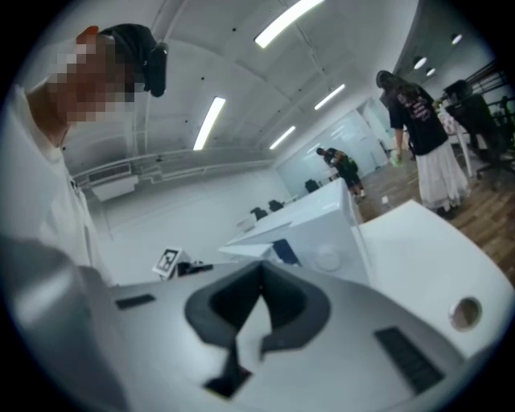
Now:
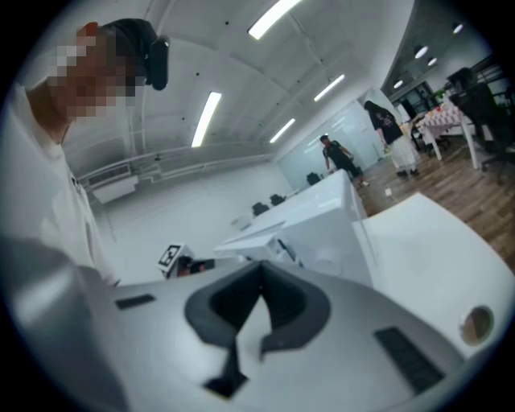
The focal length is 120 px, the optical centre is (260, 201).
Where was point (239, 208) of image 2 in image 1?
[237, 213]
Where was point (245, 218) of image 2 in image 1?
[249, 220]
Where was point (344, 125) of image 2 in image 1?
[343, 134]
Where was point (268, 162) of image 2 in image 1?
[267, 167]
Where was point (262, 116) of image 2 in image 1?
[263, 122]
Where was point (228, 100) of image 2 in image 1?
[231, 105]
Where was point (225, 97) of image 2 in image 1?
[229, 103]
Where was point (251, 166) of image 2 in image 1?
[251, 171]
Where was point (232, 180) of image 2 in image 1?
[232, 184]
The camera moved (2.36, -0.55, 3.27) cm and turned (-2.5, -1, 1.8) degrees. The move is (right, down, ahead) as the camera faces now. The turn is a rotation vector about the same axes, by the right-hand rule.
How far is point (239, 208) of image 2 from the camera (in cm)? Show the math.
Match in image 1: (237, 213)
Lens distortion: small
Corrected for the turn = (237, 213) rotated by (2.5, 1, -1.8) degrees = (240, 208)
Disparity in x = 240 − 239 = 1 px, too small to triangulate
Depth ≈ 391.3 cm
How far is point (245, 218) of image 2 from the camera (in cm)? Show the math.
Match in image 1: (249, 220)
Lens distortion: small
Corrected for the turn = (249, 220) rotated by (2.5, 1, -1.8) degrees = (252, 215)
Disparity in x = 252 − 245 = 7 px, too small to triangulate
Depth ≈ 42.4 cm
